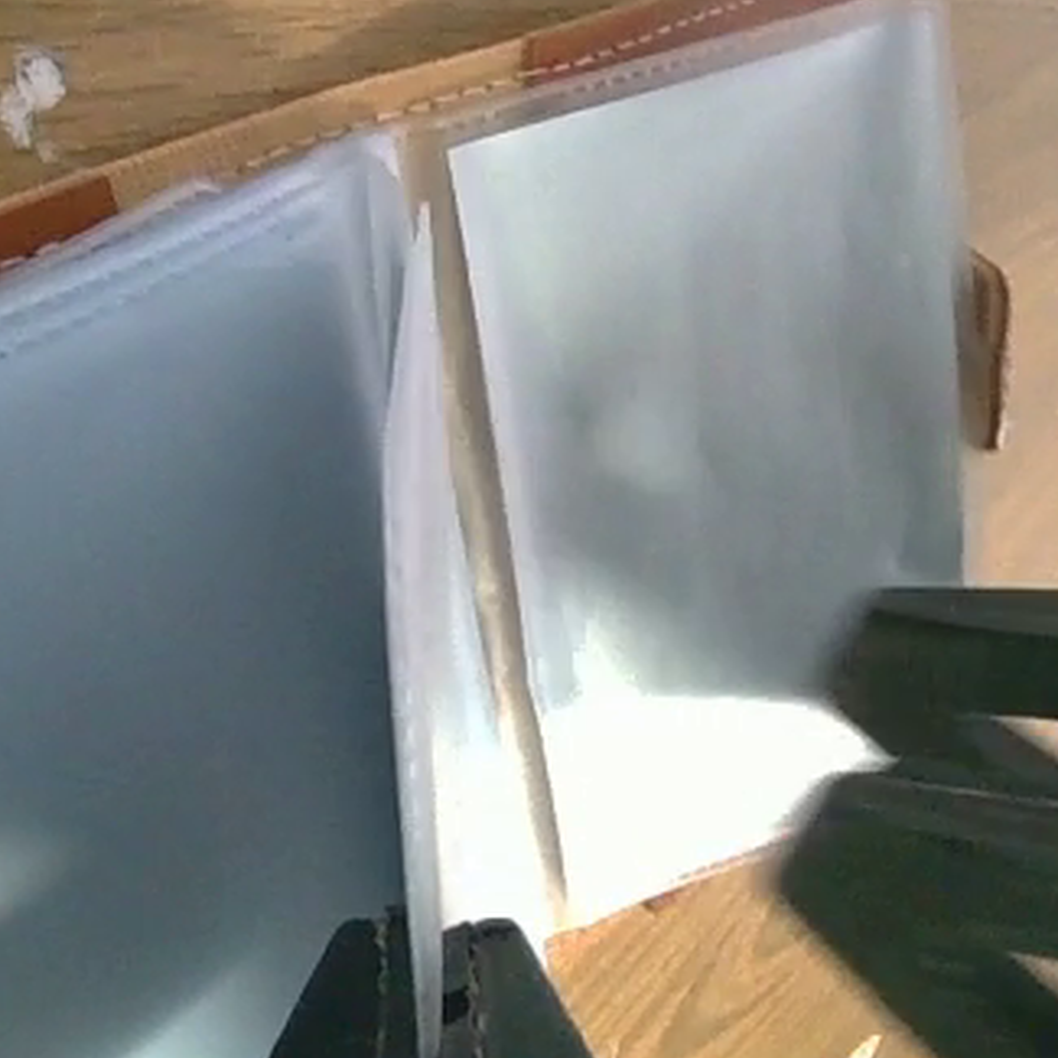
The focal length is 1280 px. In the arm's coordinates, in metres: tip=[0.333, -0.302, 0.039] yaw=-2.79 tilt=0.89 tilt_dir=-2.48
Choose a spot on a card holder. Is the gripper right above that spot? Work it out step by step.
Card holder: pixel (180, 607)
Where the gripper would land: (231, 904)
Gap right in the picture: about -0.004 m
Gap up in the picture: about 0.027 m
Picture right, in the arm's axes = (cos(yaw), sin(yaw)) = (cos(-2.79), sin(-2.79)) = (-0.939, -0.344)
Picture up, in the arm's axes = (-sin(yaw), cos(yaw)) = (0.344, -0.939)
Move = gap right * picture right + gap up * picture up = -0.004 * (-0.939, -0.344) + 0.027 * (0.344, -0.939) = (0.013, -0.024) m
Goal = tip + move = (0.333, -0.302) + (0.013, -0.024) = (0.346, -0.326) m
Distance to move = sqrt(0.013^2 + (-0.024)^2) = 0.027 m
Lined up (within 0.02 m)? 0.027 >= 0.02, so no
